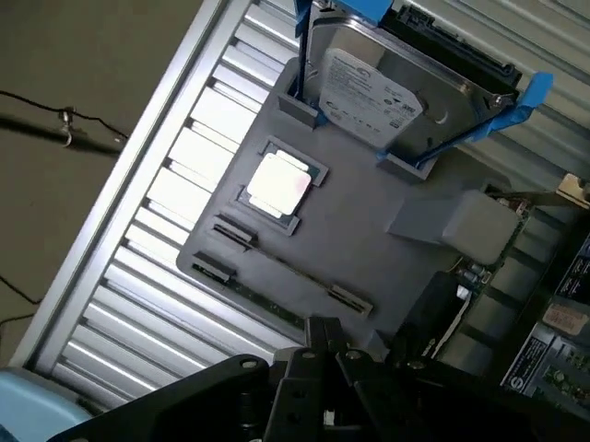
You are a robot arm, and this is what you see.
Input: What distance is the surface at (314, 284) from the camera at?
Output: 30.3 cm
Input: The surface at (331, 67) and the surface at (292, 397): distance?
Output: 17.9 cm
Input: What's the depth of the surface at (331, 67) in this frame?
Output: 20.5 cm
